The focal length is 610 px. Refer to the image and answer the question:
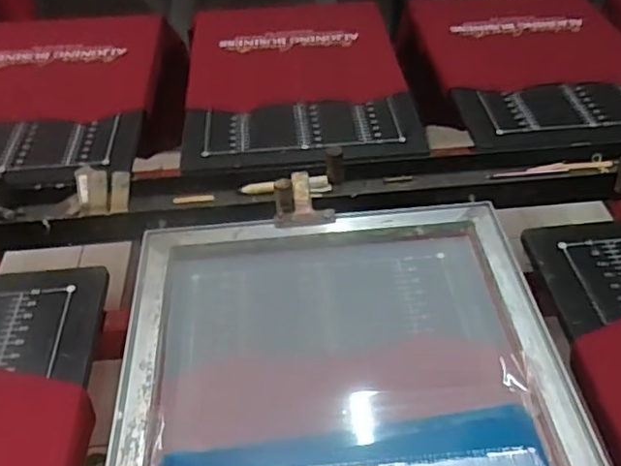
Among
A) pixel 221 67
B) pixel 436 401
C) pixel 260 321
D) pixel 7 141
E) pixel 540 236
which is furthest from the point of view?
pixel 221 67

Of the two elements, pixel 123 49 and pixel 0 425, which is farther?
pixel 123 49

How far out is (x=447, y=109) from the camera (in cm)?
108.6

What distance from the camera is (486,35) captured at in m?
1.221

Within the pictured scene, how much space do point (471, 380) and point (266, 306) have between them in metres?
0.256

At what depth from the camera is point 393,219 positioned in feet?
2.686

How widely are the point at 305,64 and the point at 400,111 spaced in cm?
23.9

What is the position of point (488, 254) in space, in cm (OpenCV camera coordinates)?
(22.4, 2.7, 76.1)

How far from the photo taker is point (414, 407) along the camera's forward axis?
623 mm

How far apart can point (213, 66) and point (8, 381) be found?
70.0cm

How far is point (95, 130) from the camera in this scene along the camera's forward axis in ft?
3.423

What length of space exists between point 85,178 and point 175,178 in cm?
12.3

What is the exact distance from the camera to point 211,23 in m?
1.339

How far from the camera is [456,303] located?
0.721 meters

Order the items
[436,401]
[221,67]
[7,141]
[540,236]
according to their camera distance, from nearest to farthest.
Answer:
[436,401] → [540,236] → [7,141] → [221,67]

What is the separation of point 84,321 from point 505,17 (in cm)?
102.3

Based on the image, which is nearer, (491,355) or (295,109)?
(491,355)

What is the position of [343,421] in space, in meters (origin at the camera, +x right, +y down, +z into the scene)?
(0.034, 0.195, 0.621)

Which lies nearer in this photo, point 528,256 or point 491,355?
point 491,355

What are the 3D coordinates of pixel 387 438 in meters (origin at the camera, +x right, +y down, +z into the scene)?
(0.077, 0.206, 0.602)

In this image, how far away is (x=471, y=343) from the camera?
2.208 ft

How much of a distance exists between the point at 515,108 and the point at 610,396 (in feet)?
1.832

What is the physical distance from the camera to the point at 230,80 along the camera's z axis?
1138 millimetres
